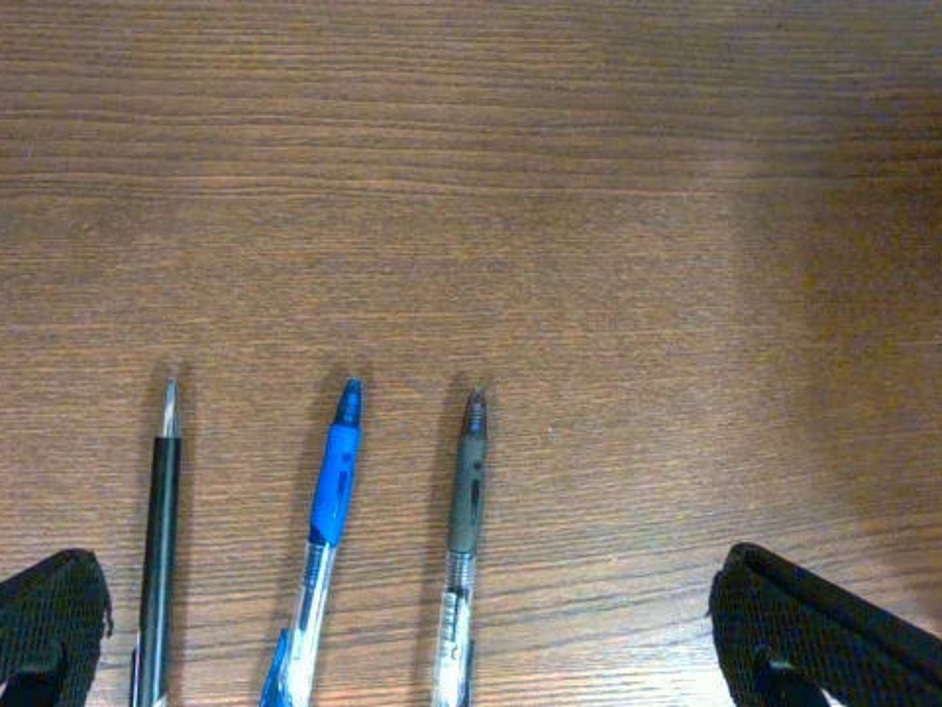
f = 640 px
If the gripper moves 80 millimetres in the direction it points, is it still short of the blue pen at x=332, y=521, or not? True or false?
True.

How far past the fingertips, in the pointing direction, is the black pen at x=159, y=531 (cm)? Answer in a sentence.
Counting only the direction the gripper points, the black pen at x=159, y=531 is ahead of the jaw tips by 9.6 centimetres.

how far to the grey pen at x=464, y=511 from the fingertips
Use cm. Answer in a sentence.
From the fingertips, the distance to the grey pen at x=464, y=511 comes to 13.0 centimetres.

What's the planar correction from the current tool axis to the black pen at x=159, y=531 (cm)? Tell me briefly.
Shift 8.6 centimetres to the left and 7.6 centimetres down.

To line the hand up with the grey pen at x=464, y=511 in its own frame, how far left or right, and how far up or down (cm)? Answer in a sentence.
Move the gripper 1.7 centimetres to the right and 7.5 centimetres down.

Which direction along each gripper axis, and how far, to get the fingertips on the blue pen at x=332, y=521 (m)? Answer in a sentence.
Move the gripper 0.028 metres to the left, 0.074 metres down and 0.099 metres forward.

